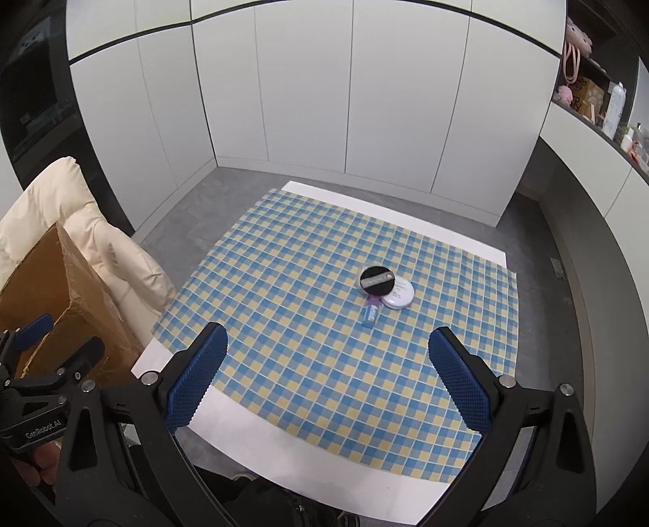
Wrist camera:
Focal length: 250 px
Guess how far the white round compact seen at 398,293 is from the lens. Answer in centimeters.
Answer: That's 37.5 centimeters.
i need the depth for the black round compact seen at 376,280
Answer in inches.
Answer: About 14.7 inches from the camera.
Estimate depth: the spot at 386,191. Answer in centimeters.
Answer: 129.0 centimeters, roughly.
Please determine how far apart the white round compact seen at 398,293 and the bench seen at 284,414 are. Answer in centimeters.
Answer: approx 24.4 centimeters
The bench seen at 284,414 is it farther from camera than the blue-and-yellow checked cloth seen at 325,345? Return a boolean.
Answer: false
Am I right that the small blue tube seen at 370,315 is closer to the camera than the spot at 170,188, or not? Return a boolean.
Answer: true
